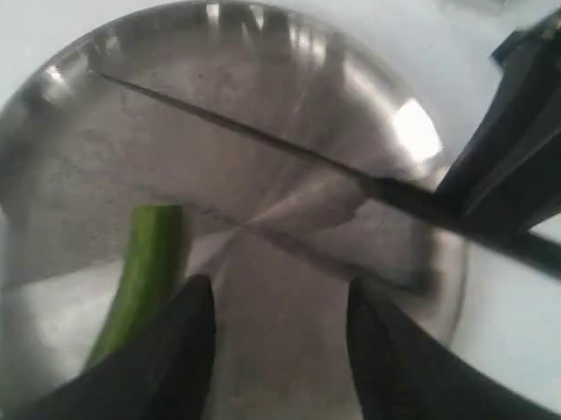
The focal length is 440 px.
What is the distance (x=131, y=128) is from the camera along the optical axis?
24.1 cm

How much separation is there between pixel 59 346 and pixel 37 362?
0.011 m

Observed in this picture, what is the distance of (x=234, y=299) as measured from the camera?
231mm

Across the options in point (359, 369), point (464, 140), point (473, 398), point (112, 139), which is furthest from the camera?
point (464, 140)

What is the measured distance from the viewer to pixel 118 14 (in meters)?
0.257

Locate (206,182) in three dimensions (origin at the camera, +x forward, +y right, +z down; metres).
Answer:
(0.243, -0.041, -0.015)

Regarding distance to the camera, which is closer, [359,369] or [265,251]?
[359,369]

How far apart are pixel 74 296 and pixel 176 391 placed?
15.3 centimetres

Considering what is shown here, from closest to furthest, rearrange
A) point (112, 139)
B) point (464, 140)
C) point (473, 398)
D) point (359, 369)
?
point (473, 398) < point (359, 369) < point (112, 139) < point (464, 140)

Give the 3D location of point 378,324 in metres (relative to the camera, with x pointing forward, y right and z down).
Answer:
(0.092, 0.020, 0.023)

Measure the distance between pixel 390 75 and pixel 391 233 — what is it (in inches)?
4.19

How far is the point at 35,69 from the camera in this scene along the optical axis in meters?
0.241

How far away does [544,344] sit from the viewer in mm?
276

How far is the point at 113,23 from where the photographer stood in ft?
0.815

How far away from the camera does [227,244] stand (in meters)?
0.237

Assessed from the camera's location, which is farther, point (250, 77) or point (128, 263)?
point (250, 77)

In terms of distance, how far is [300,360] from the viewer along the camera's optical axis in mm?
233

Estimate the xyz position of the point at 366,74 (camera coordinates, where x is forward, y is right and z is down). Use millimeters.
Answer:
(286, 56, -88)

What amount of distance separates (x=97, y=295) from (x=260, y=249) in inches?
3.27

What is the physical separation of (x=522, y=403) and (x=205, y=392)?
0.070 meters

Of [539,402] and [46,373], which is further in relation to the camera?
[539,402]

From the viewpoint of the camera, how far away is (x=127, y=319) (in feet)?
0.660

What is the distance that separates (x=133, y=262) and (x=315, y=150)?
0.121 metres
